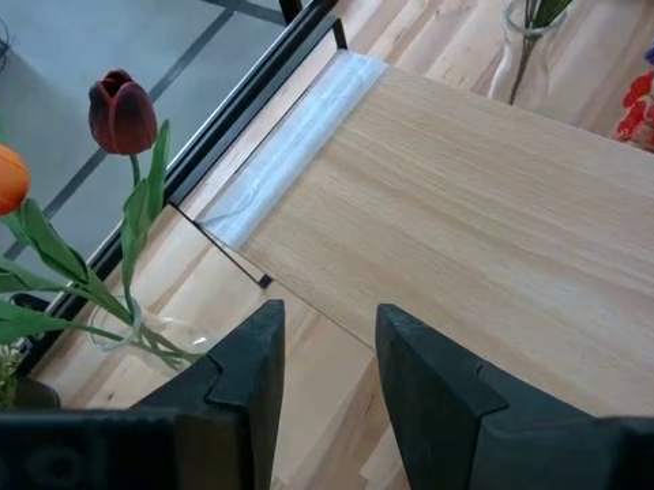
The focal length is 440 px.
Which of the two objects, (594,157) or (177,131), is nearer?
(594,157)

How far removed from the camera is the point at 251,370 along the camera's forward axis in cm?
7.0

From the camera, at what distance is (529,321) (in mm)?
256

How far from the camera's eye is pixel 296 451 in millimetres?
389

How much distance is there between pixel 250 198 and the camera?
1.107 ft

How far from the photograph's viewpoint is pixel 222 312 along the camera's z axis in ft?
1.53

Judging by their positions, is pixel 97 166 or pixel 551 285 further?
pixel 97 166

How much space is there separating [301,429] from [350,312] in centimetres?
17.3

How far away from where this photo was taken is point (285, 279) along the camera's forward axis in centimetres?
30.2

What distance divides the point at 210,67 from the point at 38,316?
1878 millimetres

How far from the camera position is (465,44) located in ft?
1.79

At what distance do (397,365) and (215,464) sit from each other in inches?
2.05

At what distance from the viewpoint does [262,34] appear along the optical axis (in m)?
1.94

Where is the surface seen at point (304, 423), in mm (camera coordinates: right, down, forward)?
(-21, 163, 398)

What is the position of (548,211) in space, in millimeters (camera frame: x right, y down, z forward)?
(136, -20, 281)

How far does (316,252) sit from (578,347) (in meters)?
0.16

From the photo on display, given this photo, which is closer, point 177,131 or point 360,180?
point 360,180

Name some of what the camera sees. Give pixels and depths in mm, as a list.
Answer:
- tulip vase [151, 334]: 361 mm
